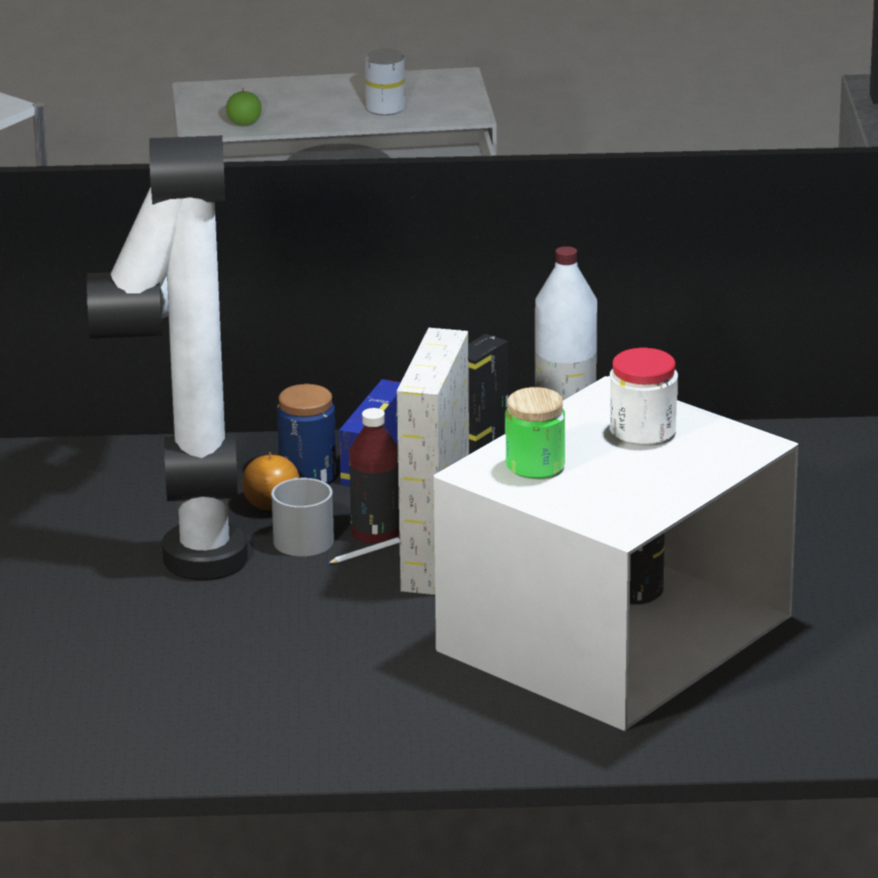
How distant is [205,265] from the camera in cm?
478.5

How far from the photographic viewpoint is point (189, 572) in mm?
4932

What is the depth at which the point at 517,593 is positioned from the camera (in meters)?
4.623

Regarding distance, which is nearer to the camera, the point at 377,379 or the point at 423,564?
the point at 423,564

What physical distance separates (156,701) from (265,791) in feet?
0.856

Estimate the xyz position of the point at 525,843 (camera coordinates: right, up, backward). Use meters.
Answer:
(0.130, -0.610, -5.450)

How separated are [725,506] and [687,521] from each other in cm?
7.7

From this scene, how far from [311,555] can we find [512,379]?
76.9 centimetres

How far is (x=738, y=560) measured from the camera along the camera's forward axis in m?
4.852

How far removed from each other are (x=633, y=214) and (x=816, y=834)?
0.982 m

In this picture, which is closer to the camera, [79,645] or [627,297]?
[79,645]

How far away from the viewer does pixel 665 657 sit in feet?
15.535

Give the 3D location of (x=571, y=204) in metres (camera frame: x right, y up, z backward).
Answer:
(0.202, 0.359, -5.522)

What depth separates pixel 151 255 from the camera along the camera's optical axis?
15.657ft

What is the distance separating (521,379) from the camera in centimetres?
566.0

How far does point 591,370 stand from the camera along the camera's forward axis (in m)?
5.191

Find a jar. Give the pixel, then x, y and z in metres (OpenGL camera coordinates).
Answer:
(643, 397), at (0.264, 0.054, -4.675)

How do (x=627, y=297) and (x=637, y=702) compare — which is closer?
(x=637, y=702)
